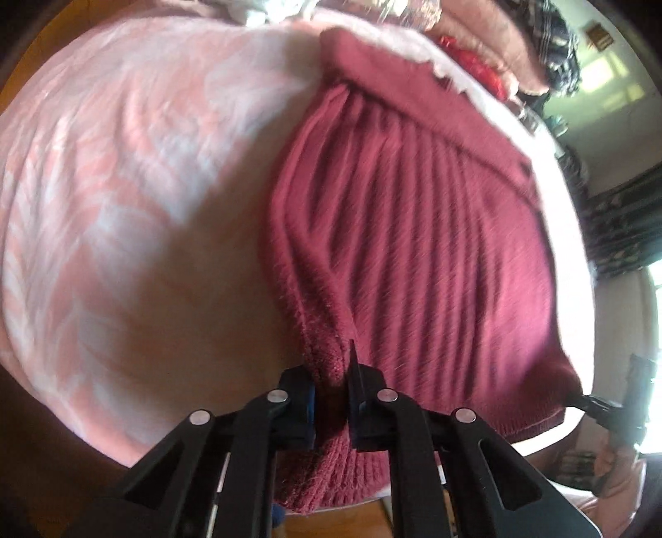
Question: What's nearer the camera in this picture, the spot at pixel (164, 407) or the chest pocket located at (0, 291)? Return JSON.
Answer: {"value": null}

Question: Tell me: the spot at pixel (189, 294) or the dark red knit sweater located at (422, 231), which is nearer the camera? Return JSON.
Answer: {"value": "spot at pixel (189, 294)"}

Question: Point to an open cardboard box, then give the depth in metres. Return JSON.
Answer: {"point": null, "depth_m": null}

